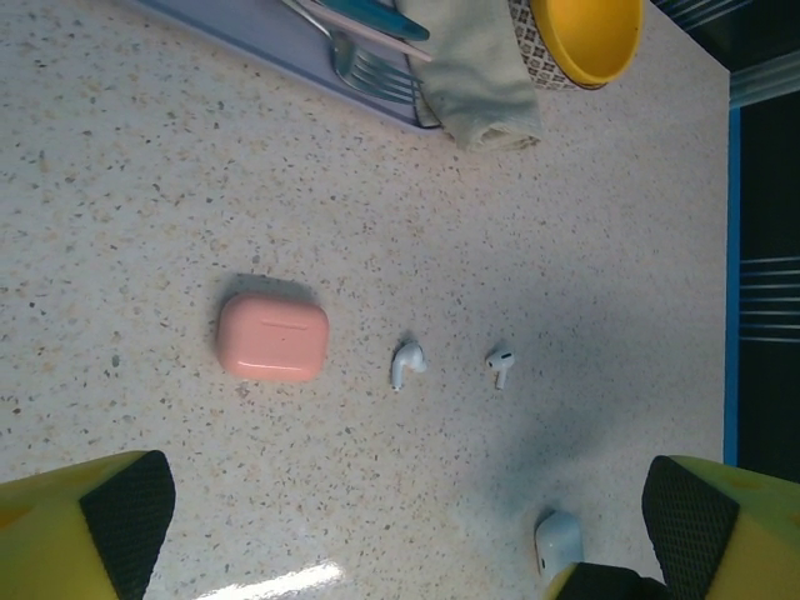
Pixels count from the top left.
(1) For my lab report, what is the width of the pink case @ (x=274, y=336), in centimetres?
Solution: approx. 6.0 cm
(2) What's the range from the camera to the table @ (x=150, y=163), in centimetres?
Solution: approx. 23.8 cm
